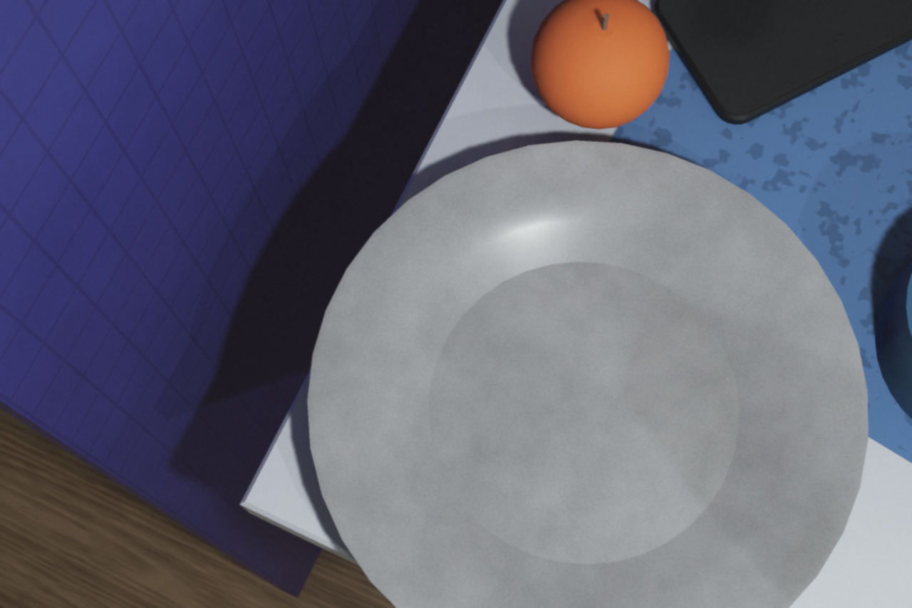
[request] In terms of depth, which comes first from the camera: the spot at pixel (352, 297) or the spot at pixel (221, 352)?
[reply] The spot at pixel (352, 297).
[request] Depth reading at the spot at pixel (524, 26)? Round it. Write numbers in words.
[reply] Sixty-four centimetres.
[request] Tell me the distance between the plate @ (587, 391) and the spot at pixel (723, 43). Round it. Write numbers in words.
[reply] Eighteen centimetres.
[request] depth of the plate @ (587, 391)
Round it. Write numbers in words.
[reply] Fifty-eight centimetres.
[request] The spot at pixel (782, 391) — depth? Round it. Write numbers in words.
[reply] Fifty-seven centimetres.
[request] Say the depth of the spot at pixel (496, 532). Round it. Write numbers in words.
[reply] Fifty-seven centimetres.
[request] Is the spot at pixel (723, 43) more than 40 centimetres from where the picture was taken? Reply YES or NO.
[reply] YES.
